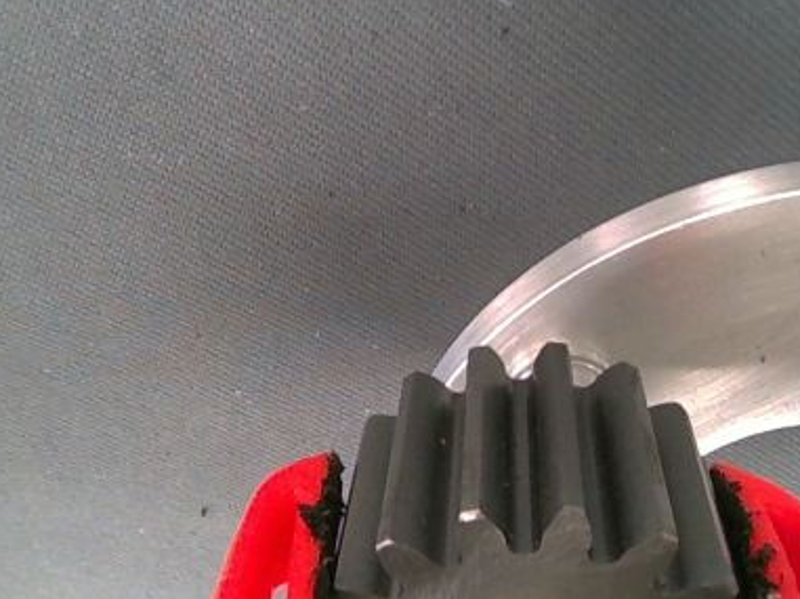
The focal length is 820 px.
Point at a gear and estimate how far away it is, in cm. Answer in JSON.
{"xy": [538, 581], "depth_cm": 7.4}
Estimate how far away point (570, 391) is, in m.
0.086
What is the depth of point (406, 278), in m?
0.120
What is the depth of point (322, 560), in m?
0.079
